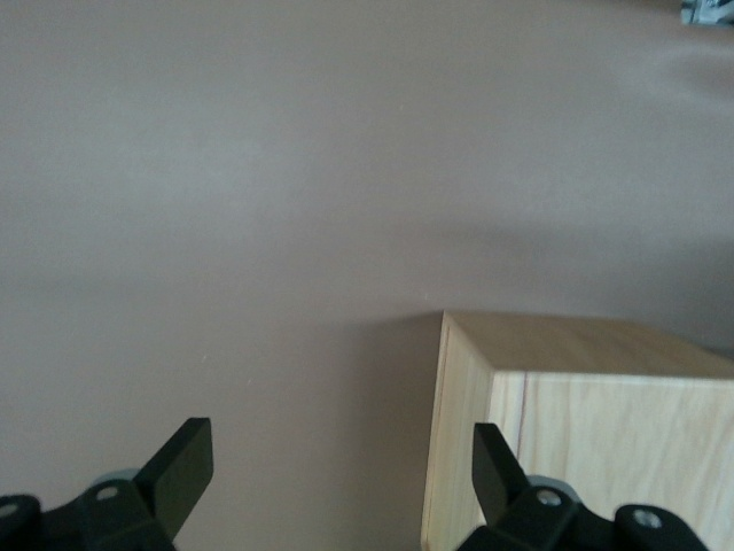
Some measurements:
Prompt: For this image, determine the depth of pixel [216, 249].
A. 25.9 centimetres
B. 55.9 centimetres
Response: B

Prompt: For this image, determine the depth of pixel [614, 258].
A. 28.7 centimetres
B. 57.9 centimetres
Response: B

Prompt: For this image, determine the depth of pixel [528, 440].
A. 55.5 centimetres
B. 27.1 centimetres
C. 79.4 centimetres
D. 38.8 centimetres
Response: D

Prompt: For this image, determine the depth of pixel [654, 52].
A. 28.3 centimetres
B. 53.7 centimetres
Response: B

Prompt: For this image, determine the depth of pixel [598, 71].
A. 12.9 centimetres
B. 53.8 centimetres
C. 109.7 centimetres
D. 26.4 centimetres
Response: B

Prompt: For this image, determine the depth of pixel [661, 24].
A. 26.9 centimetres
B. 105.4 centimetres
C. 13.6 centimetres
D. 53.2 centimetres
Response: D

